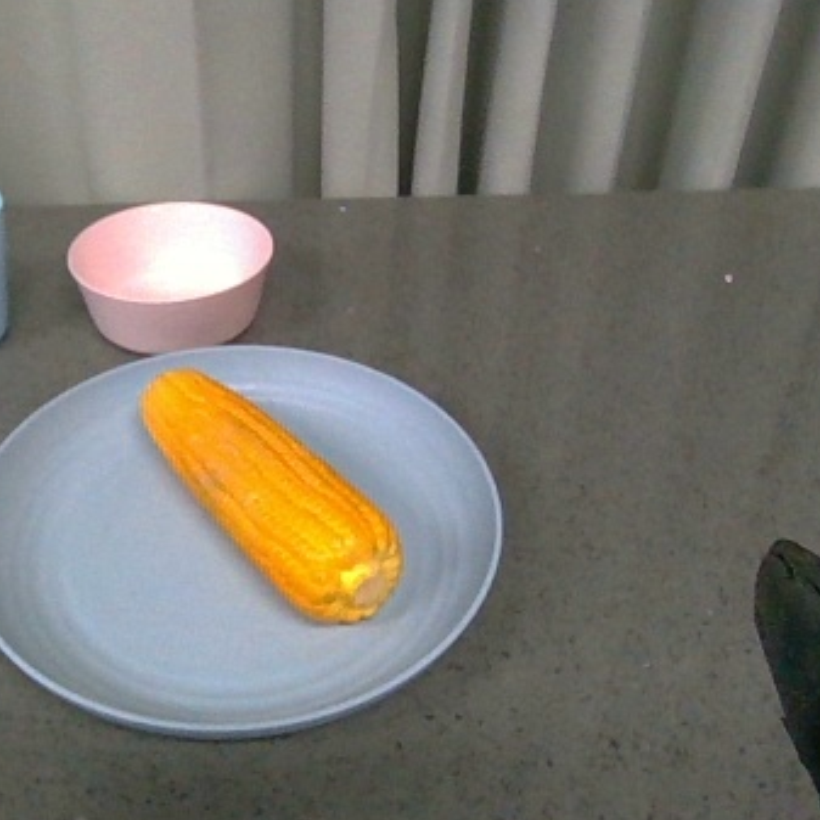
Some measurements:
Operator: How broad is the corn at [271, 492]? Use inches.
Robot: Around 1.9 in.
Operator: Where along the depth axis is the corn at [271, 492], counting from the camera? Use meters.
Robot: Around 0.387 m.
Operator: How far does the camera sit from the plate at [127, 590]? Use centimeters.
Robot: Around 39.9 cm.
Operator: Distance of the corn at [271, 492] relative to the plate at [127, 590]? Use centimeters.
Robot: Around 7.3 cm.
